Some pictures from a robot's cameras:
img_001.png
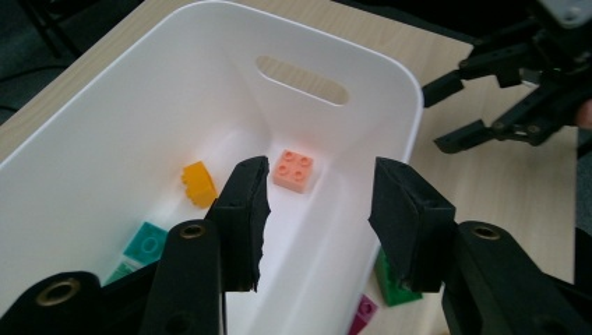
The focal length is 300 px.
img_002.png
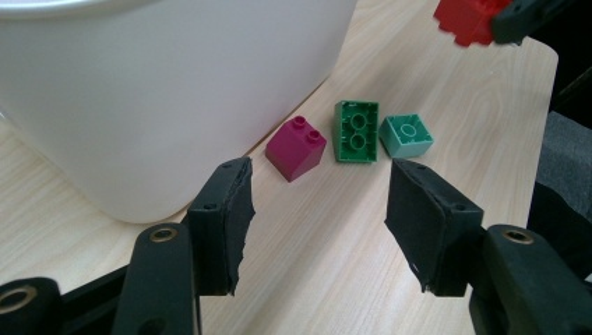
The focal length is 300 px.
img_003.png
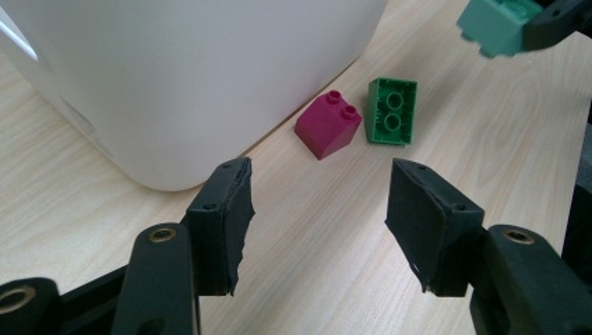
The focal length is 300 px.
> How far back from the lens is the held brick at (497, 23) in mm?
151 mm
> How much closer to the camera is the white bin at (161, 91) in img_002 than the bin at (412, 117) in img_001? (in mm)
60 mm
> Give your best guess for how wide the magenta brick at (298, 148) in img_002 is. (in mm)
42 mm
